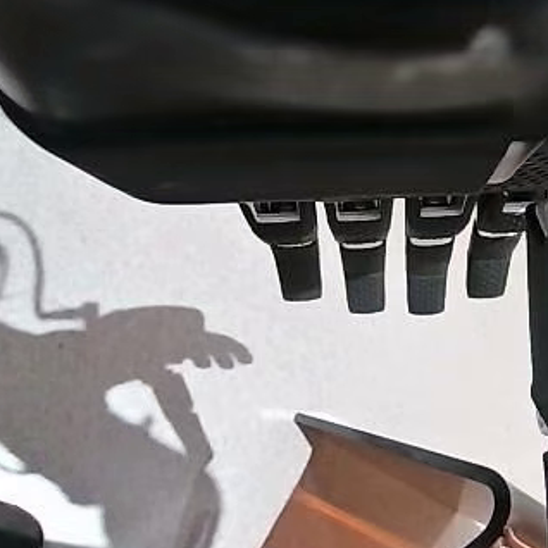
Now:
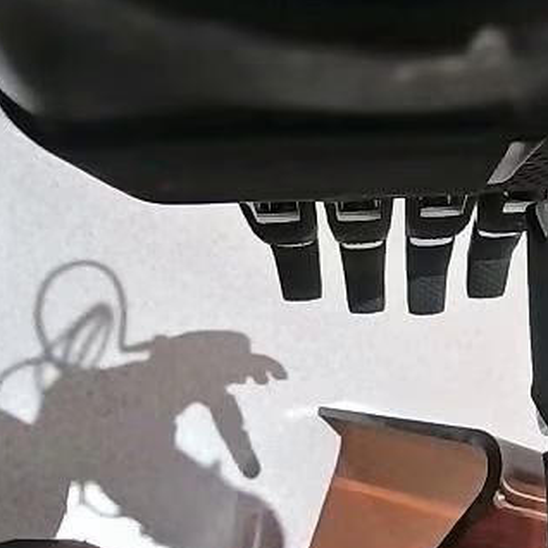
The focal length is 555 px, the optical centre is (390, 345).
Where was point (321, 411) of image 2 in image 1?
[298, 417]
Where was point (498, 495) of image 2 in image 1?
[499, 539]
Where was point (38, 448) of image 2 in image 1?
out of view
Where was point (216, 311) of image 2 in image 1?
[213, 291]
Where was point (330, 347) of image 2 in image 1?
[320, 354]
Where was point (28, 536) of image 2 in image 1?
out of view
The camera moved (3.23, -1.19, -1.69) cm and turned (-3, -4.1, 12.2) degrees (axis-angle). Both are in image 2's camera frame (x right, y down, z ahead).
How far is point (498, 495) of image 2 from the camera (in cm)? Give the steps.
Same point in image 1: (499, 539)
Lens distortion: small
Corrected for the turn = (499, 539) rotated by (3, 4.1, -12.2) degrees = (574, 479)
Disparity in x = 574 - 498 = 76 px
Pixels from centre = 574 - 390 = 184 px
Depth = (focal length · move right - pixels from centre · move ahead) / disparity = (555 · 3.23 - 184 · (-1.69)) / 76 = (1792.65 - (-310.96)) / 76 = 2103.61 / 76 = 27.7 cm
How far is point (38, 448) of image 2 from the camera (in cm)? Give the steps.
Same point in image 1: out of view, so can't triangulate
Depth by eye ≈ 44.9 cm
